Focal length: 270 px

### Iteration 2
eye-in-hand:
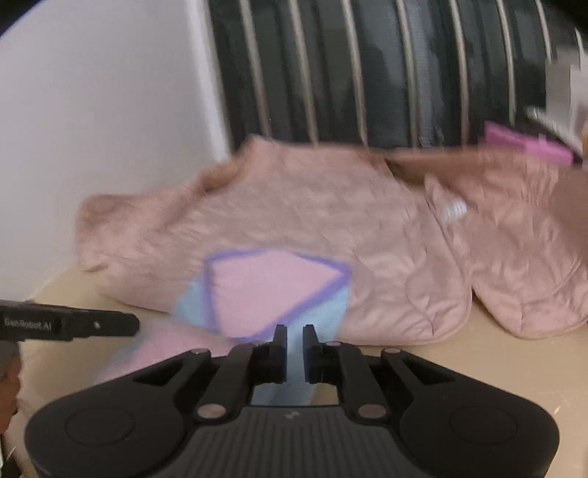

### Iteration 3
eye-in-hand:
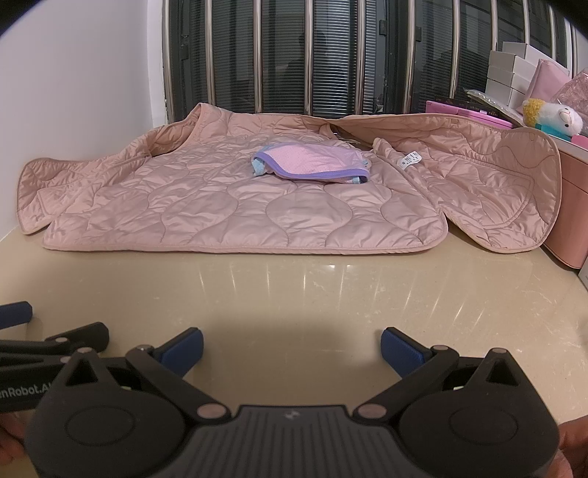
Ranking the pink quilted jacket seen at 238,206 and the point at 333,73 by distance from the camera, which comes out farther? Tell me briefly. The point at 333,73, by depth.
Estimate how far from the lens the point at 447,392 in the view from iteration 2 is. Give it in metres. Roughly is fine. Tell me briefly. 0.06 m.
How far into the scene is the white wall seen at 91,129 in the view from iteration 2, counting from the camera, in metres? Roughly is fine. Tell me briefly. Close to 0.45 m.
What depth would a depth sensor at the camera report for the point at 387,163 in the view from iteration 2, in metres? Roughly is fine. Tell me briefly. Roughly 0.57 m.
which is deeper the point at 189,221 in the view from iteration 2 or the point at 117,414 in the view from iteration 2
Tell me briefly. The point at 189,221 in the view from iteration 2 is deeper.
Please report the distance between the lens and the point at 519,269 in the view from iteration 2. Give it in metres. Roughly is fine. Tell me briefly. Maybe 0.24 m.
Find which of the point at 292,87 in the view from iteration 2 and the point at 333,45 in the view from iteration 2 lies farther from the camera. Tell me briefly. I'd go with the point at 292,87 in the view from iteration 2.
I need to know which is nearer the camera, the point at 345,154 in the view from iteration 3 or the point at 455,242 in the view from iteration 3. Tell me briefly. The point at 455,242 in the view from iteration 3 sits closer.
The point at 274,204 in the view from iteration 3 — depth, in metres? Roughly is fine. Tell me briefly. That's 0.29 m.
